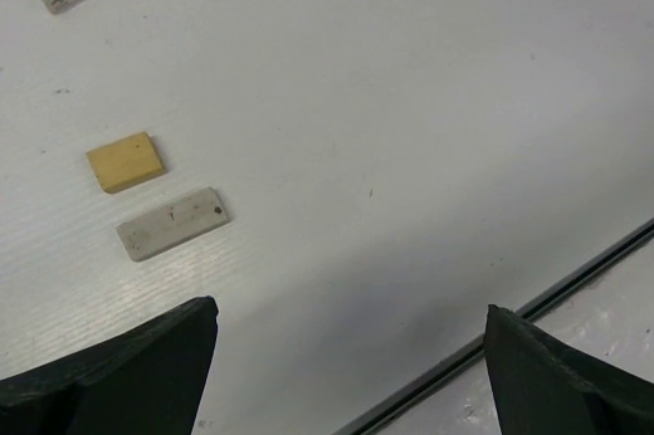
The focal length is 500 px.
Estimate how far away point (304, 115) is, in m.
0.290
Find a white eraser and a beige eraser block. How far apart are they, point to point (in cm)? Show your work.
White eraser: at (198, 213), depth ≈ 26.4 cm
Beige eraser block: at (125, 162), depth ≈ 25.6 cm
Gap across the image ≈ 4.4 cm
Depth gap = 26.4 − 25.6 = 0.8 cm
Straight-line distance = √(gap across the image² + depth gap²) = √(4.4² + 0.8²) = 4.5 cm
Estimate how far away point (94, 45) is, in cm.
26.7
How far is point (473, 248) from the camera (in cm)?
30.8
